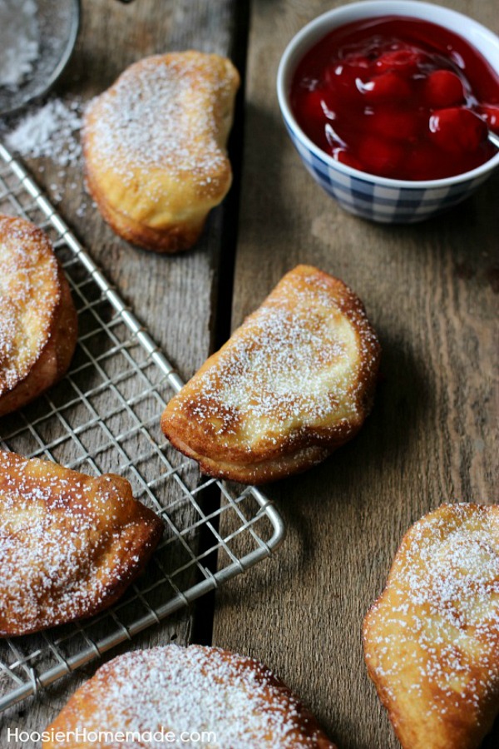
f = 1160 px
(1) Quick check: the fried dough pastry seen at (281,384) wider than 9 cm? True or false?
Solution: False.
(2) Okay, and how long is the fried dough pastry seen at (281,384)?
Solution: Approximately 9.6 cm.
